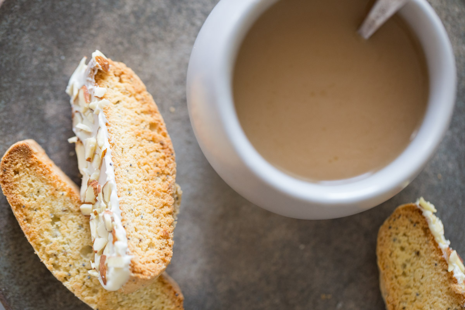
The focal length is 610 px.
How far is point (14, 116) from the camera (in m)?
0.253
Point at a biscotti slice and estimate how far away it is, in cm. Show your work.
Pixel: (124, 173)
Edges: (100, 52), (141, 285)
Size in pixels = sqrt((141 - 100)^2 + (285 - 52)^2) = 237 px
Physical size: about 9.2 cm
Depth = focal length * physical size / size in pixels = 610 * 9.2 / 237 = 23.7 cm
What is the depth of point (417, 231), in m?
0.256
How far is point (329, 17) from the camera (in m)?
0.221
